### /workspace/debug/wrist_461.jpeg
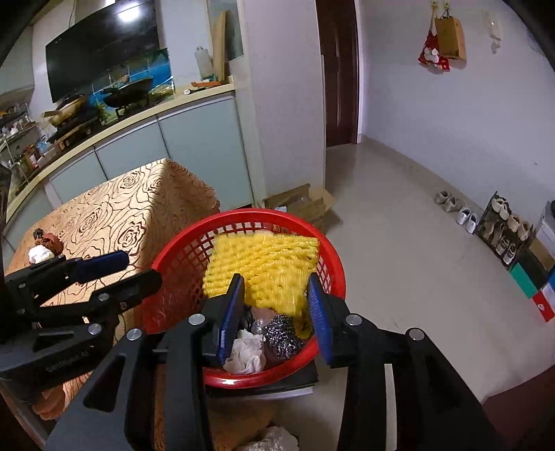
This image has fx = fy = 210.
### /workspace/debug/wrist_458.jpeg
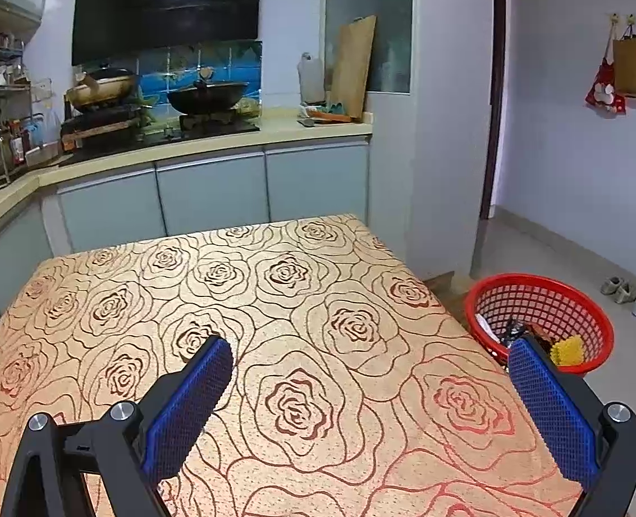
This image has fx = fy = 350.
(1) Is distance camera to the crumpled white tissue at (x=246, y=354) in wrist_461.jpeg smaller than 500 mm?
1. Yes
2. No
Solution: 1
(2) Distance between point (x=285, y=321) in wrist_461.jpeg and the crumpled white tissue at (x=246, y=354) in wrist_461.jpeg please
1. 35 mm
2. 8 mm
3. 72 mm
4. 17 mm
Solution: 3
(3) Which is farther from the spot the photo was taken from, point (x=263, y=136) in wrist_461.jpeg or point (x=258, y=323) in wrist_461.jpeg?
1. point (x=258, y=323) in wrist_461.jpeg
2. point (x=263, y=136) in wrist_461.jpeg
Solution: 2
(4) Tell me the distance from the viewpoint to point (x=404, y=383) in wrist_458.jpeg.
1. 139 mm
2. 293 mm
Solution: 2
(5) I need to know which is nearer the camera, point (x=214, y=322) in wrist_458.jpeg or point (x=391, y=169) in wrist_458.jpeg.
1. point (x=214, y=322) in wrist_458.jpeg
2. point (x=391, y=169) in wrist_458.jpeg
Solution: 1
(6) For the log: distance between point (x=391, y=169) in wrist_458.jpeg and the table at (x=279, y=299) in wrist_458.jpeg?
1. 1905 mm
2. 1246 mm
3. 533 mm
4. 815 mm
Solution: 4
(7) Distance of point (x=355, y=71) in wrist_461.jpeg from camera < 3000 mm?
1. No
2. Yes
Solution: 2
